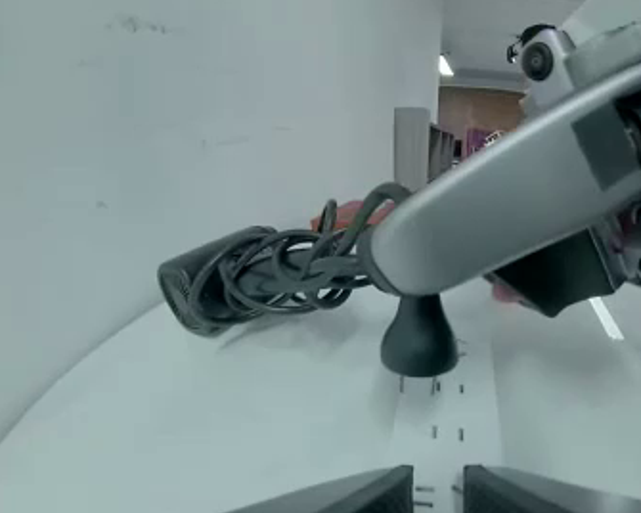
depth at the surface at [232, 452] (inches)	6.0
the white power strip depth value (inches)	4.3
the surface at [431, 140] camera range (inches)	43.9
